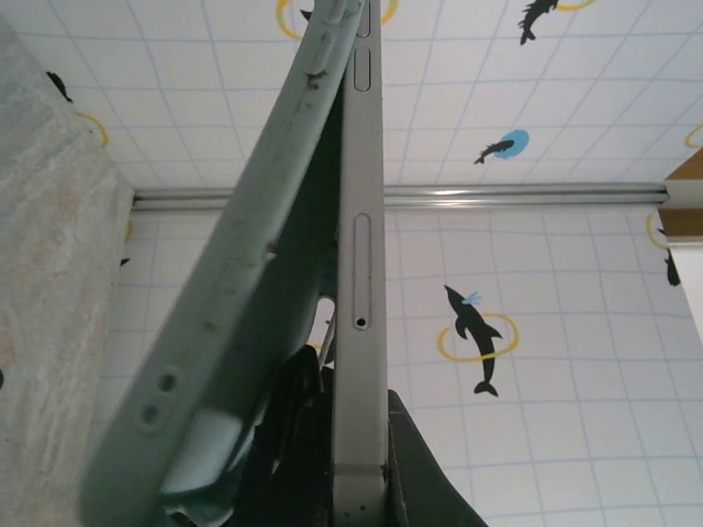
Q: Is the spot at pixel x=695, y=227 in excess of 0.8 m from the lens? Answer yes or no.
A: yes
